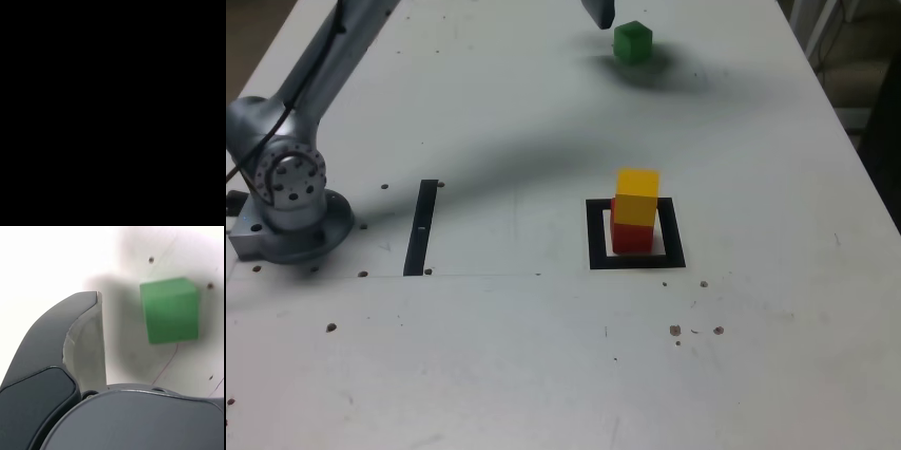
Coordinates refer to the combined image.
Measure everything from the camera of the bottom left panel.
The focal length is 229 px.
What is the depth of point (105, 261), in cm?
20.0
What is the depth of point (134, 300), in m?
0.213
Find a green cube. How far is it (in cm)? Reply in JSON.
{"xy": [170, 310], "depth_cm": 17.7}
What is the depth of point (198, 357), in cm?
23.0
